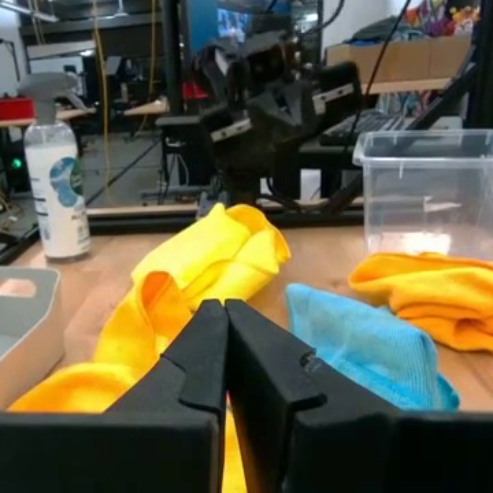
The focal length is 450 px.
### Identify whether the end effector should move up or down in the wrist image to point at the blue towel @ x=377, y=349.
down

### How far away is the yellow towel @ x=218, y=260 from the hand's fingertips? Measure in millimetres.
406 mm

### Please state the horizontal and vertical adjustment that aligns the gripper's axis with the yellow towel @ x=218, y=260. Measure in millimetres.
right: 28 mm and down: 131 mm

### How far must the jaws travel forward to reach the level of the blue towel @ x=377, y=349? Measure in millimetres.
164 mm

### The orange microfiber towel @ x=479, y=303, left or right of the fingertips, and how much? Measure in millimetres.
right: 243 mm

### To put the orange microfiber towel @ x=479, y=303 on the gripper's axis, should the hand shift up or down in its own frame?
down

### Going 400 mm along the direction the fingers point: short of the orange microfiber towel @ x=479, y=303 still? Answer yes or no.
no

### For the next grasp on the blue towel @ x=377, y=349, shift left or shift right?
right

